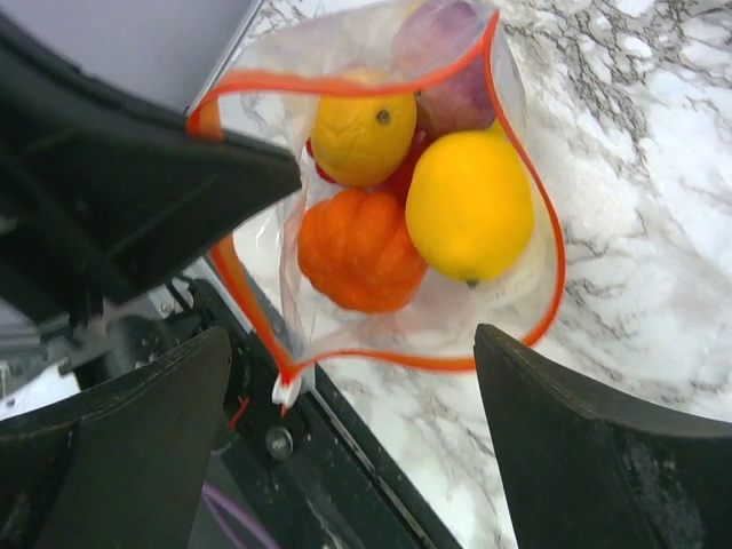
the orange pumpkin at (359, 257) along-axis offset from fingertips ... 0.090 m
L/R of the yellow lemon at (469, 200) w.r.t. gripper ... right
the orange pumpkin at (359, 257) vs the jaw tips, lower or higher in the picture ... higher
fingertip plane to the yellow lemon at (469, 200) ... 0.088 m
